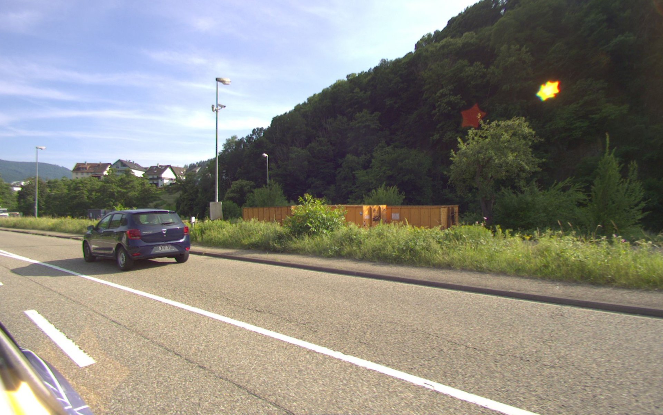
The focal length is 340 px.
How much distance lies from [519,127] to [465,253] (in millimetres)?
19354

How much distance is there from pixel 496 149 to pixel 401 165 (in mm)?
56477

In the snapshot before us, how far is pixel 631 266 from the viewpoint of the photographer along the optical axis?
19.0 ft

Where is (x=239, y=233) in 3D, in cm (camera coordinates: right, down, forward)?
(-335, 104, 1329)

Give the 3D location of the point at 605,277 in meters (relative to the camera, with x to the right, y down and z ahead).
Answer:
(4.67, 1.15, 5.77)

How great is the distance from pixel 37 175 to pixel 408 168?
63166mm

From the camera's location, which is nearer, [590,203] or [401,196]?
[590,203]

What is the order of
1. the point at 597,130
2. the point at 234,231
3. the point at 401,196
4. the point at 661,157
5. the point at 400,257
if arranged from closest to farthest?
the point at 400,257 → the point at 234,231 → the point at 401,196 → the point at 661,157 → the point at 597,130

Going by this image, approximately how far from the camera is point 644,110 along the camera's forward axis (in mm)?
68672

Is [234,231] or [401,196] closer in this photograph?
[234,231]

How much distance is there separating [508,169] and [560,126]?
2350 inches

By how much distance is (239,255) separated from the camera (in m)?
10.4

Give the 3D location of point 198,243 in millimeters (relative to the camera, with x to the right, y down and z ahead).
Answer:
(-3077, 859, 8272)

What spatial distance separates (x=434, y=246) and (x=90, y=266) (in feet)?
30.4

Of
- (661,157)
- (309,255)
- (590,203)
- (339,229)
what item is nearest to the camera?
(309,255)

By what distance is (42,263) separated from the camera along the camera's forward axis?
34.1 feet

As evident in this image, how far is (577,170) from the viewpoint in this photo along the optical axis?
70.3 metres

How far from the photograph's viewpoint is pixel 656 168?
2496 inches

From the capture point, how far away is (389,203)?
1171 inches

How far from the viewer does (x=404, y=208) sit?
2329 cm

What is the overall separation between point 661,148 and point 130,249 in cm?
8742

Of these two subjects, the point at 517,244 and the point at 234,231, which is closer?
the point at 517,244

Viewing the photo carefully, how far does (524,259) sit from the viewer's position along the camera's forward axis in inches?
276
